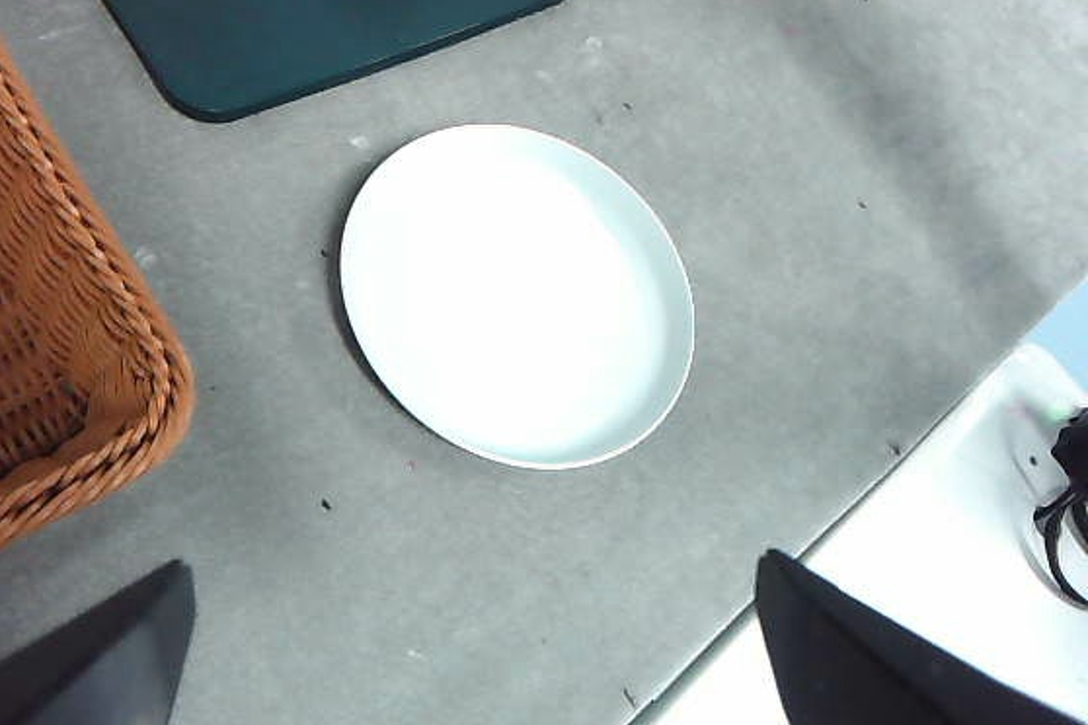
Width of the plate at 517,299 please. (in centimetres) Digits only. 19.0
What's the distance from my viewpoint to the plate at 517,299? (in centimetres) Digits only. 45.2
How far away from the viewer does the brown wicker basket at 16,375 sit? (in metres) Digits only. 0.353
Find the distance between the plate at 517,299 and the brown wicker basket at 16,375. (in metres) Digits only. 0.229
